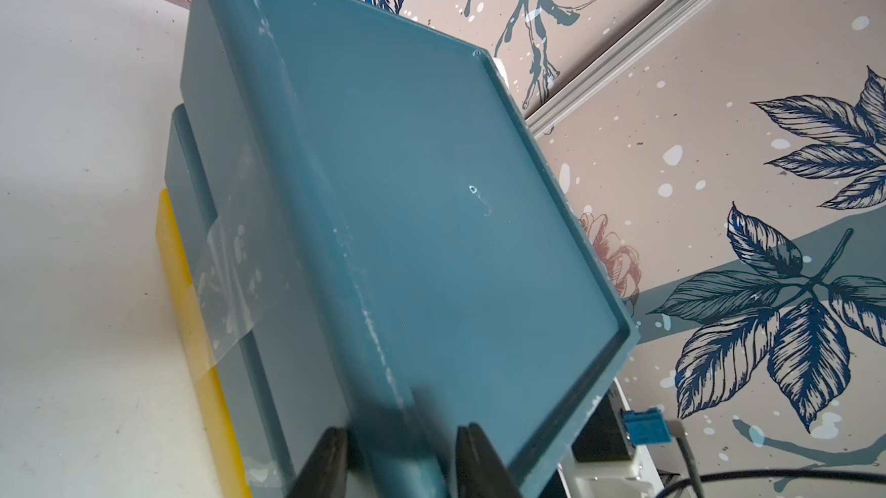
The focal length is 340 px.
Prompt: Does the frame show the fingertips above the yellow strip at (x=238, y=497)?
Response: Yes

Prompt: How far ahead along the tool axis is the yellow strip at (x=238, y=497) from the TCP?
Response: 2.5 in

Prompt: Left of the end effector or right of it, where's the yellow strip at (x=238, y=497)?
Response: Left

